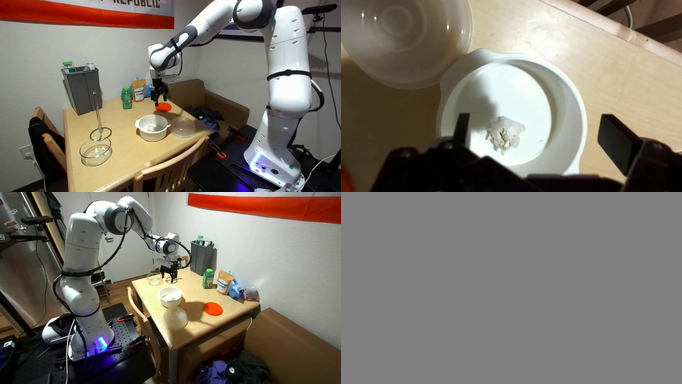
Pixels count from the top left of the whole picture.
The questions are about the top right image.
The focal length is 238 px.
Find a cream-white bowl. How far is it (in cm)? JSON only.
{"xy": [565, 153], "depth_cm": 36.9}
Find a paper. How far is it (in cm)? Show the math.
Position in the image: (505, 133)
Edges: (488, 127), (519, 142)
Size in the image = sqrt((519 - 488)^2 + (142 - 127)^2) = 34 px
Actual size ≈ 6.1 cm
Depth = focal length * actual size / size in the image = 238 * 6.1 / 34 = 42.7 cm
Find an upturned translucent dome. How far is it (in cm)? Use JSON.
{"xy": [403, 33], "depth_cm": 33.6}
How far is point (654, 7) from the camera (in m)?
1.227
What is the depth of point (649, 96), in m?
0.420
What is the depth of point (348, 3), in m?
0.322
